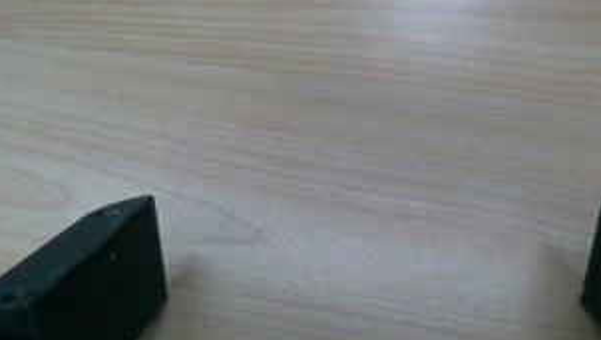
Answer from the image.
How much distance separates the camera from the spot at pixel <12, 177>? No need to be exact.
The depth is 0.12 m.
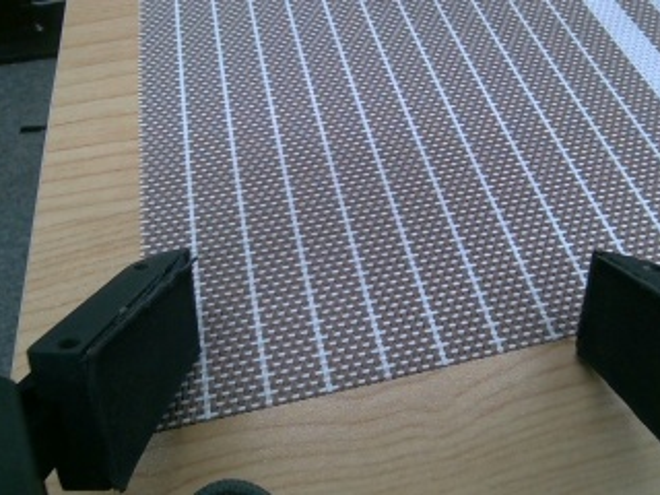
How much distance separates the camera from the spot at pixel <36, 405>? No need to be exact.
The depth is 0.06 m.
